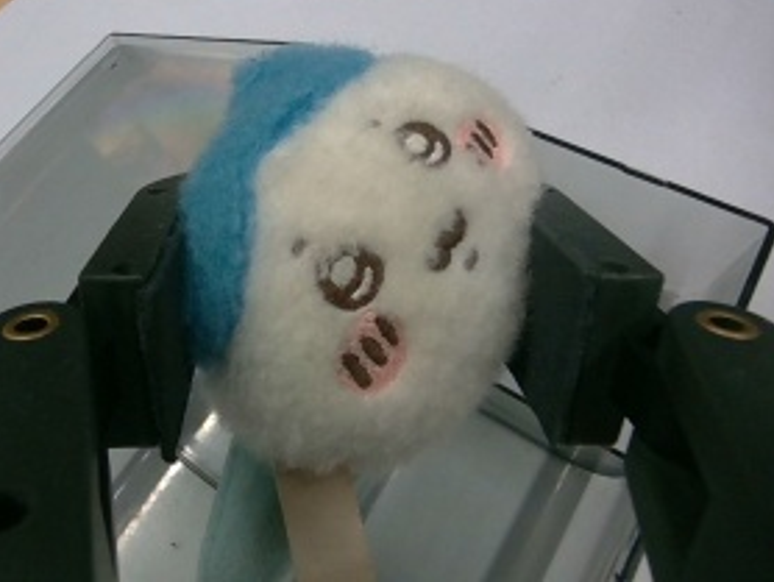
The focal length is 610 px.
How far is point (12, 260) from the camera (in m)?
0.225
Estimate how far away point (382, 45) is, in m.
0.252
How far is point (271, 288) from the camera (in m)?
0.070
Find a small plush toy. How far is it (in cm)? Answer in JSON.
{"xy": [360, 196], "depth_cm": 7.2}
